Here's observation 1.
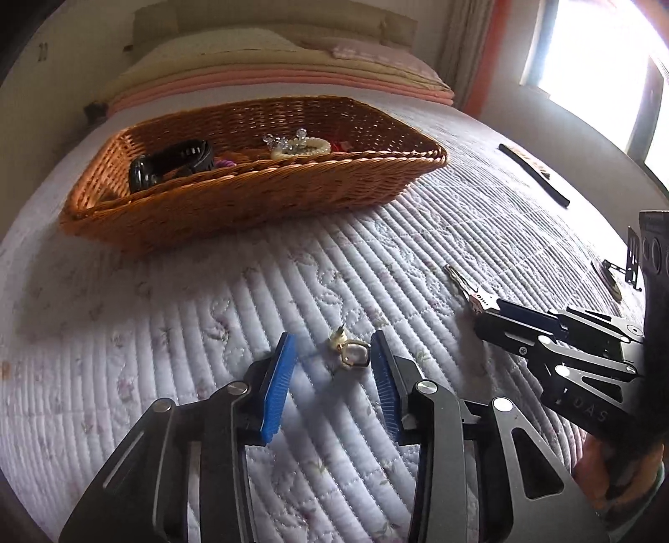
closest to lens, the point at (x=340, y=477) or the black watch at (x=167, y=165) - The point at (x=340, y=477).
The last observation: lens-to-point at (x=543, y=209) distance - 33.5cm.
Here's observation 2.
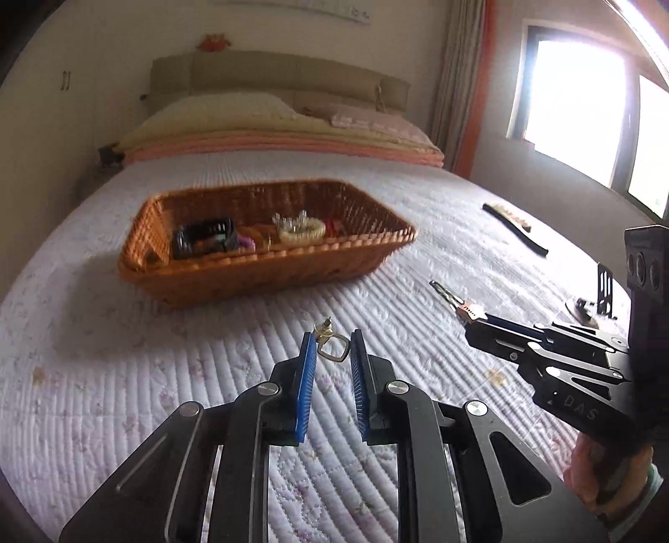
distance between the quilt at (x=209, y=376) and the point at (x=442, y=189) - 91.9cm.
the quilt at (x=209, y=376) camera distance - 15.9cm.
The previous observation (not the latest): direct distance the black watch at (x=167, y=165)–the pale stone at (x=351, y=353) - 18.4cm.
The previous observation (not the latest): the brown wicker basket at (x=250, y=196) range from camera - 13.9cm.
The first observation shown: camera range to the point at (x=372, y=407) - 11.1cm.
